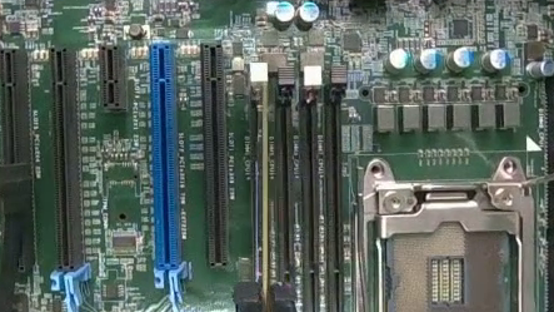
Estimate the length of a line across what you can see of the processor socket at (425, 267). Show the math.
Physical size ≈ 7.6 cm
Edge pixels: (356, 269), (534, 265)
Apparent size = √((534 − 356)² + (269 − 265)²) = 178 px
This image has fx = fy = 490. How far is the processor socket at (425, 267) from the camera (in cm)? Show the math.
Depth = focal length × physical size / apparent size = 490 × 7.6 / 178 = 20.9 cm
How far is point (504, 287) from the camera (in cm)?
20.6
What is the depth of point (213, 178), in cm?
20.1
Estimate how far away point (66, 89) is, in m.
0.20
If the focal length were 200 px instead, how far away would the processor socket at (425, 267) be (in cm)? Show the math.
Depth = focal length × physical size / apparent size = 200 × 7.6 / 178 = 8.5 cm
